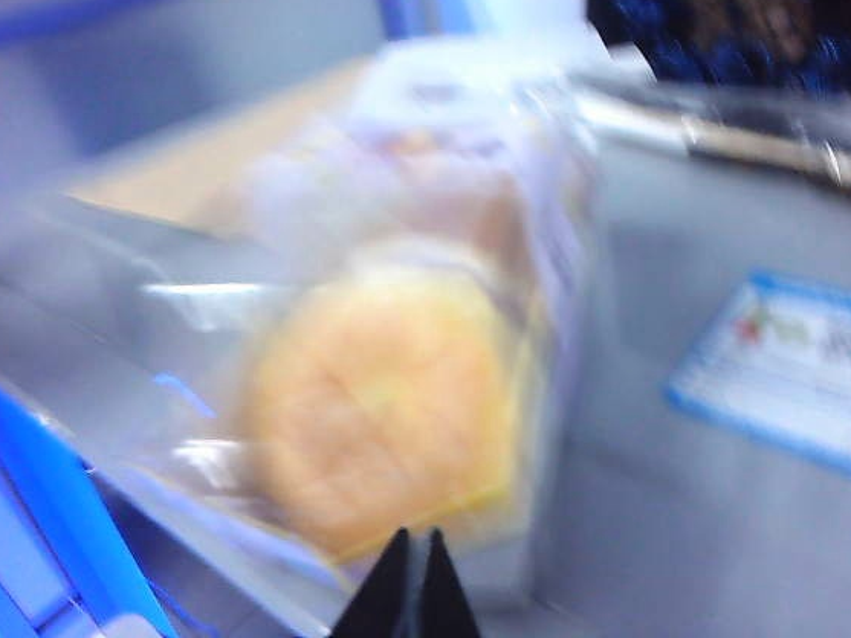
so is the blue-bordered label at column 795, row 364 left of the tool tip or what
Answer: No
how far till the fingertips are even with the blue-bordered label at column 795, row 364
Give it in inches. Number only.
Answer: 3.1
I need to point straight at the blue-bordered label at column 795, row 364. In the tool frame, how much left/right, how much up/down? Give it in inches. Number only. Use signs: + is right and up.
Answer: 3.4, -1.3
